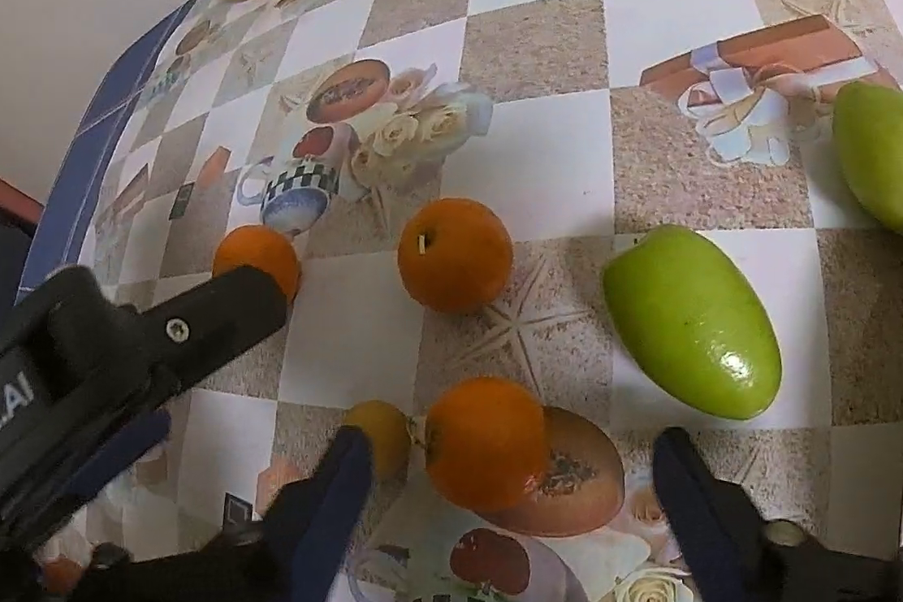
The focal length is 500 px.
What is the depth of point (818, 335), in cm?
12.5
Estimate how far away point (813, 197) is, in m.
0.136
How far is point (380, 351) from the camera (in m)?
0.174
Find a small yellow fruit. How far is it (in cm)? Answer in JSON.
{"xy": [377, 420], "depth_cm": 14.6}
